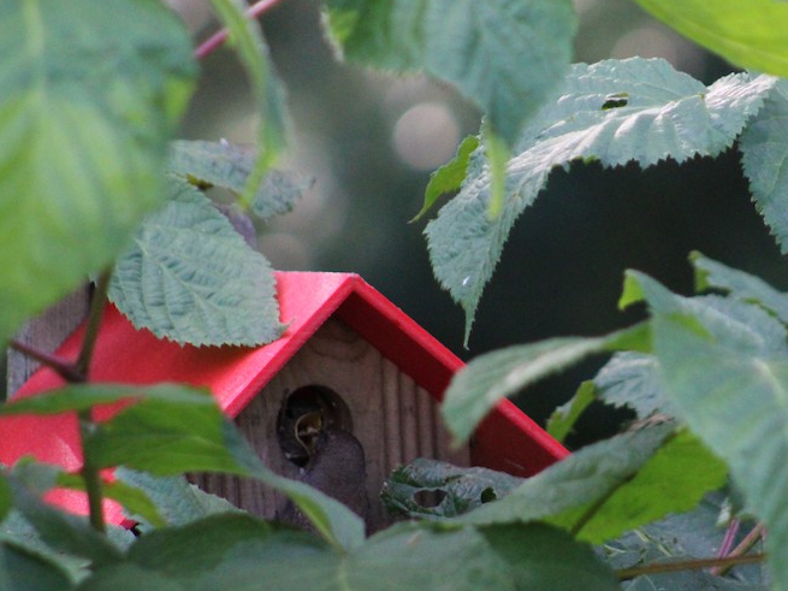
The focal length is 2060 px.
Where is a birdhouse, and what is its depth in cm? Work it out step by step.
Pixel: (295, 394)
Edges: (18, 389), (563, 449)
Size in pixels = sqrt((563 - 18)**2 + (449 - 389)**2) = 548 px
True size ~ 23.0 cm
Depth = focal length * true size / size in pixels = 2060 * 23.0 / 548 = 86.5 cm
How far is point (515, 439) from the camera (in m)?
0.87
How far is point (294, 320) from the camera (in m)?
0.82
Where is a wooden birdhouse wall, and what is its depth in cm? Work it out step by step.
Pixel: (367, 408)
Edges: (194, 477), (428, 394)
Size in pixels = sqrt((428 - 194)**2 + (477 - 394)**2) = 248 px
True size ~ 10.6 cm
Depth = focal length * true size / size in pixels = 2060 * 10.6 / 248 = 88.0 cm
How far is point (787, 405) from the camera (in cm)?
54.4
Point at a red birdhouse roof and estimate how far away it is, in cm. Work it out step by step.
Pixel: (262, 367)
Edges: (15, 394), (561, 445)
Size in pixels = sqrt((561 - 15)**2 + (445 - 394)**2) = 548 px
True size ~ 22.7 cm
Depth = focal length * true size / size in pixels = 2060 * 22.7 / 548 = 85.3 cm
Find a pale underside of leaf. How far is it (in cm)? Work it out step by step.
Pixel: (587, 134)
Edges: (428, 246), (763, 78)
Size in pixels = sqrt((763 - 428)**2 + (246 - 78)**2) = 375 px
True size ~ 13.5 cm
Depth = focal length * true size / size in pixels = 2060 * 13.5 / 375 = 74.2 cm
